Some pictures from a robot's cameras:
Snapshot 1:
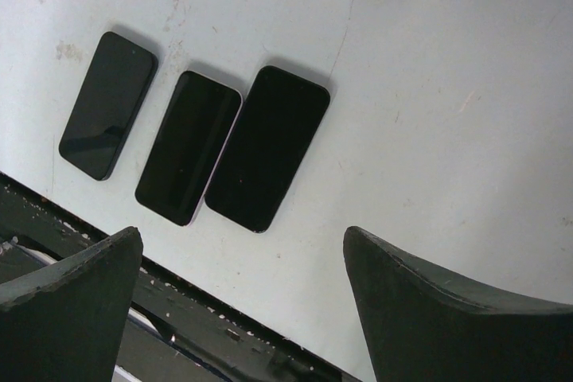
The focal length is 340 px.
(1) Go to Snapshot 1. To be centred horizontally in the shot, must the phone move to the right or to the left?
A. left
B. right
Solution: B. right
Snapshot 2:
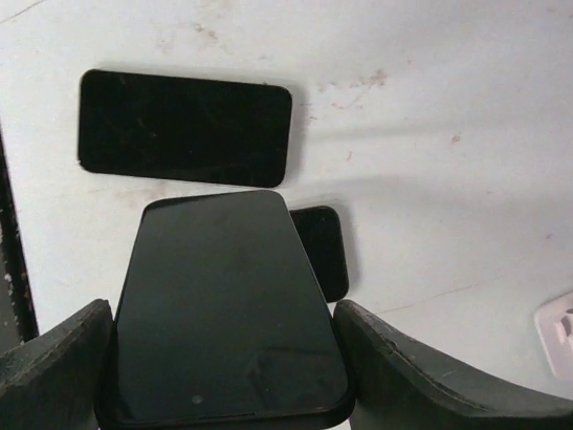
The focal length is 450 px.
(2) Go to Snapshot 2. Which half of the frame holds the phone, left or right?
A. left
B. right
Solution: A. left
